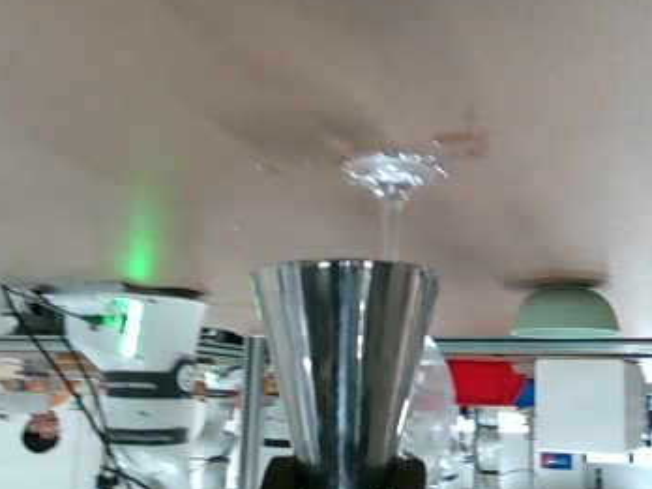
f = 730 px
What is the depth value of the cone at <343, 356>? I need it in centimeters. Its depth is about 13.8 cm.
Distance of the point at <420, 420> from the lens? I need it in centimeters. Looks like 41.8 cm.
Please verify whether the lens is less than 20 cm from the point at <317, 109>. no
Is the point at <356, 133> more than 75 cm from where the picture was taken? no
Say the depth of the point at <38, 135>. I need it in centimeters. Roughly 42.4 cm.
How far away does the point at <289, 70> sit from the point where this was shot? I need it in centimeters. About 32.2 cm from the camera.
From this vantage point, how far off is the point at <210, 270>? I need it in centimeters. Around 85.3 cm.
